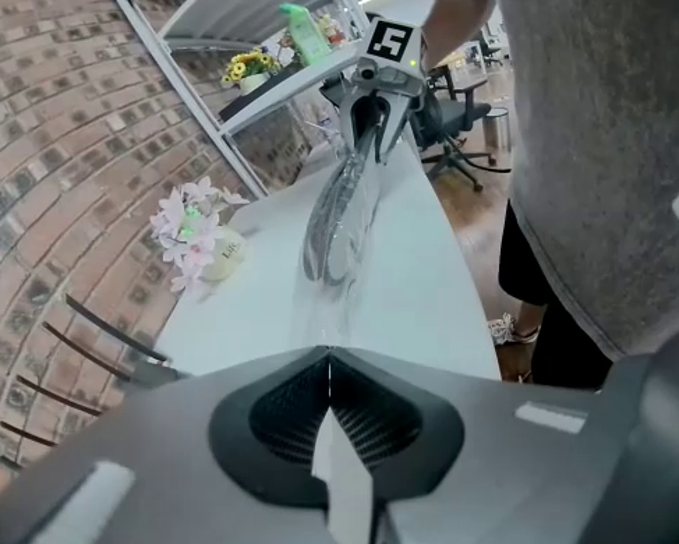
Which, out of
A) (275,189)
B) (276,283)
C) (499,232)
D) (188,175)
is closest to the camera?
(276,283)

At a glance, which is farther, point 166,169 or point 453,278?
point 166,169

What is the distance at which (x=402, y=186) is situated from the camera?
13.99 inches

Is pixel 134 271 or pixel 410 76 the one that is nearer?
pixel 410 76

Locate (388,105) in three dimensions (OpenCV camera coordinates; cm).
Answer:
(7.2, -22.8, 23.3)

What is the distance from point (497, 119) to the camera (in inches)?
48.46

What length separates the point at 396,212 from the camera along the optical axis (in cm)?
31.9

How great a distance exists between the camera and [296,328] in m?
0.266

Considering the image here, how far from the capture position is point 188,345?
0.333m

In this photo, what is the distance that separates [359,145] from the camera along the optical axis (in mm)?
248

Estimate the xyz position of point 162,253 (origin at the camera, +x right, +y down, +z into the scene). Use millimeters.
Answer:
(-447, -34, 429)

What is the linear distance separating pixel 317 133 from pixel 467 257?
1.366 metres

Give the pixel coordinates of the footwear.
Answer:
(339, 215)

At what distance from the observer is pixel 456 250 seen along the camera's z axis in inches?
9.25

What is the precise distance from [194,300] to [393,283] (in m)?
0.433

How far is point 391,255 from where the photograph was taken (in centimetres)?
27.4

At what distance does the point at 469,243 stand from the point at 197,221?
1297mm

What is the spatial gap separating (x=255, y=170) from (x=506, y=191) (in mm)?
1584
